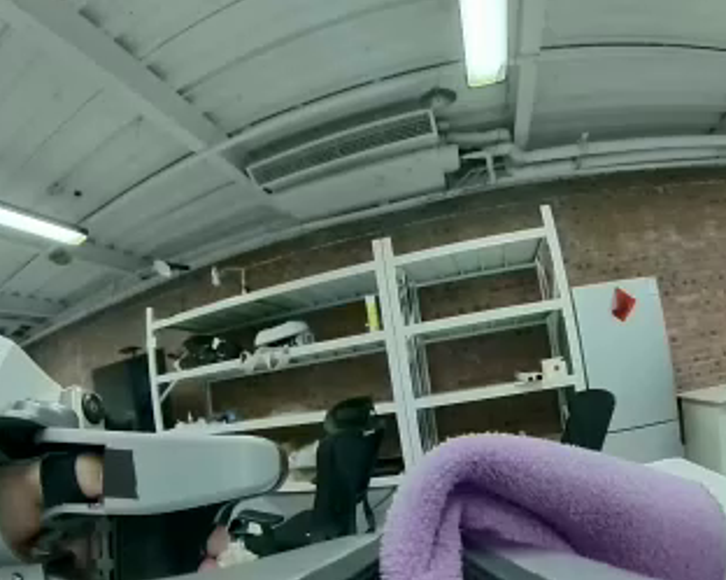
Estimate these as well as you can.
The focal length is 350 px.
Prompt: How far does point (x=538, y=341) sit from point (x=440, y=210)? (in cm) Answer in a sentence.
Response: The actual distance between point (x=440, y=210) and point (x=538, y=341) is close to 135 centimeters.

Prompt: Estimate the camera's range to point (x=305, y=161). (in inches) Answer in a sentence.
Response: The range from the camera to point (x=305, y=161) is 98 inches.

